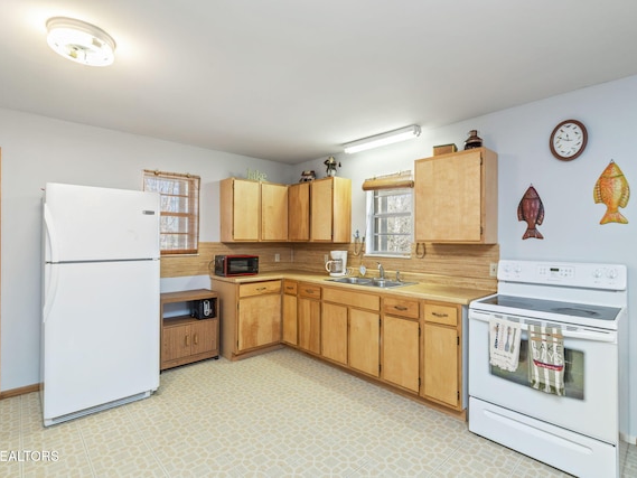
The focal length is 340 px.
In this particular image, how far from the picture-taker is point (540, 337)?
2122 mm

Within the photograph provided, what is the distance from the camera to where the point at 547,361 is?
2.09 m

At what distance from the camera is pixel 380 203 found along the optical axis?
4206 millimetres

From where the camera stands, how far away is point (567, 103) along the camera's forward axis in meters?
2.65

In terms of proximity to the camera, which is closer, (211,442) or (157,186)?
(211,442)

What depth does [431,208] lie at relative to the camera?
10.3 ft

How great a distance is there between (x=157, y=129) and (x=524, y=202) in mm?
3579

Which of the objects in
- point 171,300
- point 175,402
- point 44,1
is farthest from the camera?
point 171,300

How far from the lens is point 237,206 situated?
4.23 m

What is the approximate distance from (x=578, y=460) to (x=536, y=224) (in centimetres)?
164

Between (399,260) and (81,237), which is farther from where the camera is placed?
(399,260)

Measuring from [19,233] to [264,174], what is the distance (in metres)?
2.78

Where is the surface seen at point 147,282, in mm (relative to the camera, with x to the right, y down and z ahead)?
(-1510, 384, 2995)

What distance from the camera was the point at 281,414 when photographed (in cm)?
273

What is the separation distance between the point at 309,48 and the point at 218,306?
301 cm

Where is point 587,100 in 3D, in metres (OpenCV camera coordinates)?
(2.00, -1.04, 2.56)

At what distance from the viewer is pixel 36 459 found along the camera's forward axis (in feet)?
7.09

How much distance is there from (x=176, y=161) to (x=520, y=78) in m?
3.53

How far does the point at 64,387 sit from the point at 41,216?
1604mm

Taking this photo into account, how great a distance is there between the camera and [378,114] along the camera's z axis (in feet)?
10.2

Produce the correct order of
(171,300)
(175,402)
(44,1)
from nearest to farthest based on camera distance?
(44,1)
(175,402)
(171,300)

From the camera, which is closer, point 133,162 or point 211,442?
point 211,442

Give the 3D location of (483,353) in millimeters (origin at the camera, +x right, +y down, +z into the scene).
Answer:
(1160, 805, 2421)
